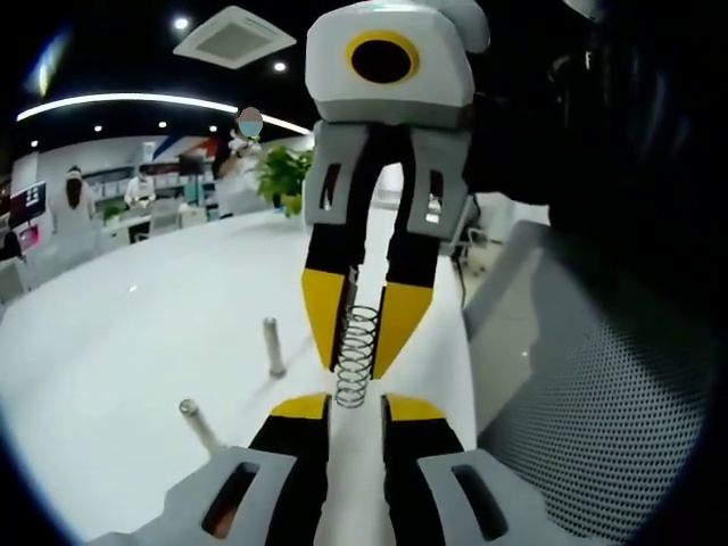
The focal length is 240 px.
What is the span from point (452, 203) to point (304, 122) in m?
4.812

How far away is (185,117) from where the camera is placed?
8.693 feet

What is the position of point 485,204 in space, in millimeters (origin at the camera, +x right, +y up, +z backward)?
(1849, 1169, -3180)

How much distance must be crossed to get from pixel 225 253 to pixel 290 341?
45.2 centimetres

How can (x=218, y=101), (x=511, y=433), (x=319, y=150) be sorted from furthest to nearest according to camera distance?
(x=218, y=101) → (x=511, y=433) → (x=319, y=150)

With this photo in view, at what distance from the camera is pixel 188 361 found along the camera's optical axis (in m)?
0.194

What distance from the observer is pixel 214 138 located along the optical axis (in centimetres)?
323.3

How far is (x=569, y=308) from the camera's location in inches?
5.85

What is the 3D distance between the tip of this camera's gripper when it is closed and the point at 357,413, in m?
0.072

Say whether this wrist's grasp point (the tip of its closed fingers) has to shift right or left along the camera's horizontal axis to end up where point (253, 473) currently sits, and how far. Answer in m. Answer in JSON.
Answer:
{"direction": "left", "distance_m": 0.035}

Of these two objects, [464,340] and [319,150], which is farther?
[464,340]

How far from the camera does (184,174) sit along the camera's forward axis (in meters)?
2.716

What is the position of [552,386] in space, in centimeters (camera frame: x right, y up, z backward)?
(14.5, -8.0, -12.9)

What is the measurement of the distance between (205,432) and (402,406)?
0.373ft

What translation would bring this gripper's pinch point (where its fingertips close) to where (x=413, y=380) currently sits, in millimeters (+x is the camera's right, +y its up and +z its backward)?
(44, -34, -94)

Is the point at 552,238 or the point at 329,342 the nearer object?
the point at 329,342

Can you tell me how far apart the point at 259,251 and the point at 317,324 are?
1.779 ft

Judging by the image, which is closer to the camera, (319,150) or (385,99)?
(385,99)

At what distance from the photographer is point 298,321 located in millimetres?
292

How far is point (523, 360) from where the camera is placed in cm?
18.0

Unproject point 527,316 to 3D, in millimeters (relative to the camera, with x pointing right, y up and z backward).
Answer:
(169, -36, -204)

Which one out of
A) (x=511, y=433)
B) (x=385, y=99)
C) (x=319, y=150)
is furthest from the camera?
(x=511, y=433)

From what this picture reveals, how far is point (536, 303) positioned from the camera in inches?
7.81

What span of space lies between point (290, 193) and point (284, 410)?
2.602 ft

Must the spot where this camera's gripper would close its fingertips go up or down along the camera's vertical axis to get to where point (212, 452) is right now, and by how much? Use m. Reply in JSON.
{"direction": "down", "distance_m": 0.052}

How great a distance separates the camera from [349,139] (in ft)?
0.365

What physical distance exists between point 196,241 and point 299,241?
400 millimetres
